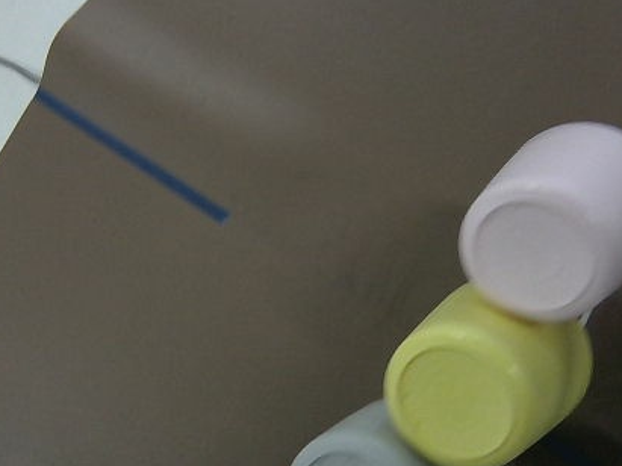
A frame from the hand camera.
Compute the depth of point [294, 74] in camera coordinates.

roughly 45.8 centimetres

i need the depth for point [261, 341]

roughly 44.0 centimetres

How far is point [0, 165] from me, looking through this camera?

roughly 50.9 centimetres

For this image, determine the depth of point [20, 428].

roughly 47.6 centimetres

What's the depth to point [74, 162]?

roughly 49.3 centimetres

